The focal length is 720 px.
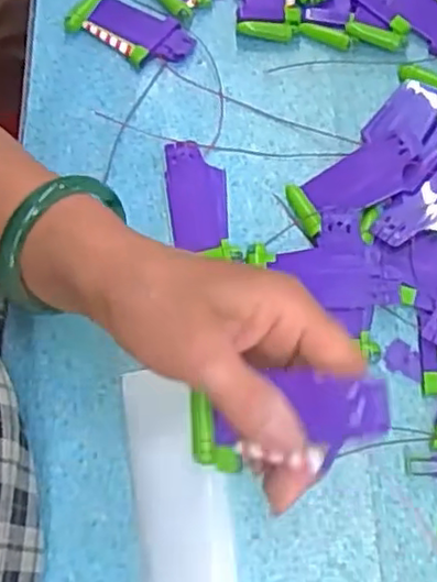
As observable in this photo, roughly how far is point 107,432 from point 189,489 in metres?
0.057

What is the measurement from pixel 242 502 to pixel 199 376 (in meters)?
0.147

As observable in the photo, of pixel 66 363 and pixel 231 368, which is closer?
pixel 231 368

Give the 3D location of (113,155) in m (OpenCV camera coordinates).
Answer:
(-0.070, -0.091, 0.474)

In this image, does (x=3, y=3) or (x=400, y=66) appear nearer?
(x=400, y=66)

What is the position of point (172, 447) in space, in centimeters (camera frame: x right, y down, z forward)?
(-2.5, 8.4, 42.5)

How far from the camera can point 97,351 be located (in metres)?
0.441

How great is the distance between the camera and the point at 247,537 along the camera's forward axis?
41.2 cm

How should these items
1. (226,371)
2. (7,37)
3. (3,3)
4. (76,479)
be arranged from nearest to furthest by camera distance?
1. (226,371)
2. (76,479)
3. (3,3)
4. (7,37)

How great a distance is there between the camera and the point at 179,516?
0.416m

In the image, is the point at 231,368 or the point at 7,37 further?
the point at 7,37

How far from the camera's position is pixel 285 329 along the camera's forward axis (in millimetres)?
301

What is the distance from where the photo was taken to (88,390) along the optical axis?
1.435 feet

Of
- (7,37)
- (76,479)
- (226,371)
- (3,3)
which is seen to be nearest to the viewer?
(226,371)

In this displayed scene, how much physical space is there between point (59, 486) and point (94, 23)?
302 millimetres

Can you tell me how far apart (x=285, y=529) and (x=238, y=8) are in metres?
0.334

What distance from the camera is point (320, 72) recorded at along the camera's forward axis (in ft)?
1.560

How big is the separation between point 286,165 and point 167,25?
0.136 metres

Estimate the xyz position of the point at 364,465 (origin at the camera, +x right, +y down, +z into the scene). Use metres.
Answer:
(0.081, 0.094, 0.415)

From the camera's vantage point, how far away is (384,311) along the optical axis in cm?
42.3

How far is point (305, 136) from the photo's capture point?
1.525ft

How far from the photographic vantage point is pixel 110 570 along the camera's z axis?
1.362 ft
